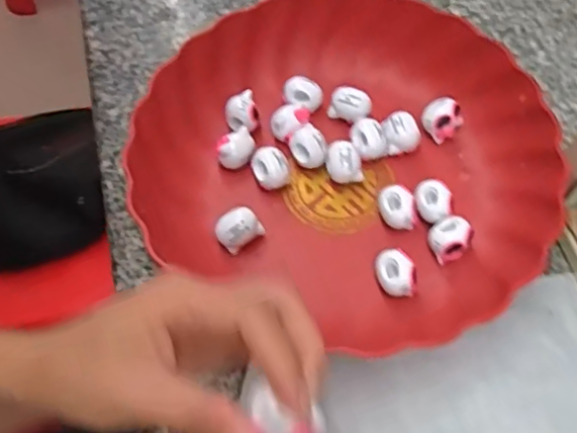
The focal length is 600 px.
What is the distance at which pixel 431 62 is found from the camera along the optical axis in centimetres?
40.9

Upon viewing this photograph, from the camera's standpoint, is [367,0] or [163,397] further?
[367,0]

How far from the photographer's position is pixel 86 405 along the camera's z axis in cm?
22.9

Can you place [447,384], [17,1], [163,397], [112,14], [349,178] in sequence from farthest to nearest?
[17,1] > [112,14] > [349,178] > [447,384] > [163,397]

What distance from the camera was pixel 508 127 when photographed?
1.235 feet

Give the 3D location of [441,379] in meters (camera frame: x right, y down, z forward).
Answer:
(0.083, 0.089, 0.328)

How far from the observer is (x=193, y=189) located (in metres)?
0.382

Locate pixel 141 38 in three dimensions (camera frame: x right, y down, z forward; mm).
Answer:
(-111, -134, 457)

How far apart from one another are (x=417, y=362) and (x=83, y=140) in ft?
1.461

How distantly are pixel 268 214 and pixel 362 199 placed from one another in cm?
6.0

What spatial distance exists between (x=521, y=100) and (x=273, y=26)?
169 mm

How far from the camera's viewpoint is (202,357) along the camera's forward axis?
0.262m

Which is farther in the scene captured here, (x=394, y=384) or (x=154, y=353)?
(x=394, y=384)

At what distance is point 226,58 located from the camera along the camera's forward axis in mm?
407

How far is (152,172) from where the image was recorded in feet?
1.172

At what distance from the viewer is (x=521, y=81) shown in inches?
14.53

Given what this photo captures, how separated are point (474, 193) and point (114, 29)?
0.963 feet

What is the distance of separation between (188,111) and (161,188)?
5.8 cm

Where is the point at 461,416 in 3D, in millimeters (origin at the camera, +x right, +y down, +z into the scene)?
(91, 105, 317)

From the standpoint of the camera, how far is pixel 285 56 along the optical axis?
1.384ft

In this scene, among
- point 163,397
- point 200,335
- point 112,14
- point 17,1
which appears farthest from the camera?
point 17,1

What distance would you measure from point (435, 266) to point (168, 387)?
0.192m

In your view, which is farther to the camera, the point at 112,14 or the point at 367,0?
the point at 112,14
